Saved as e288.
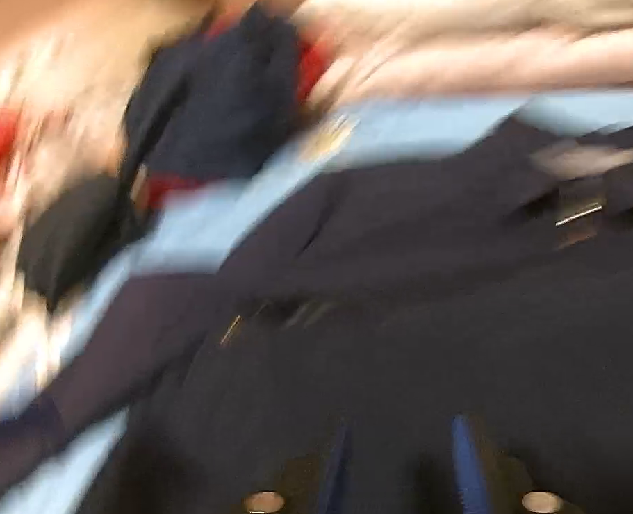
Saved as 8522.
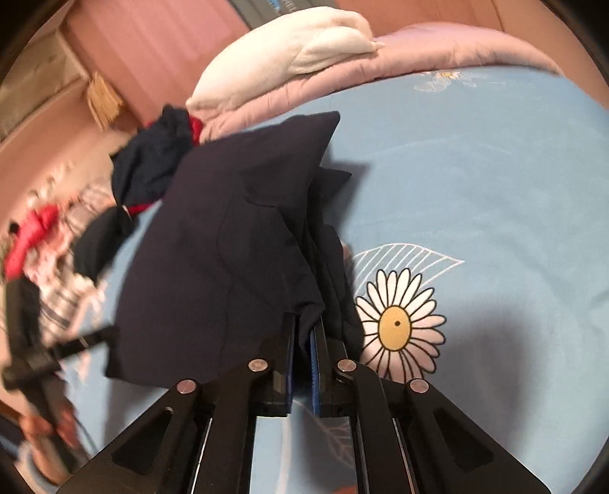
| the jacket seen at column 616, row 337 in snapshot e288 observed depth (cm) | 14.9 |
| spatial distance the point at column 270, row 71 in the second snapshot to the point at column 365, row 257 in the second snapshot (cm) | 50.6 |
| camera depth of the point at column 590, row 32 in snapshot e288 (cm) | 29.2 |
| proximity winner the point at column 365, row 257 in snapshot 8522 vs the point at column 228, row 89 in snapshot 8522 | point at column 365, row 257 in snapshot 8522 |
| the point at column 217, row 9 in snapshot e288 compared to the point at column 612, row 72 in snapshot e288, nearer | point at column 612, row 72 in snapshot e288 |
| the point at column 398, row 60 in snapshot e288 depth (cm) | 45.6 |
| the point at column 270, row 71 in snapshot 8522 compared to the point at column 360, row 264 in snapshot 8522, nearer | point at column 360, row 264 in snapshot 8522 |
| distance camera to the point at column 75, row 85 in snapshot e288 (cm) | 102.7 |
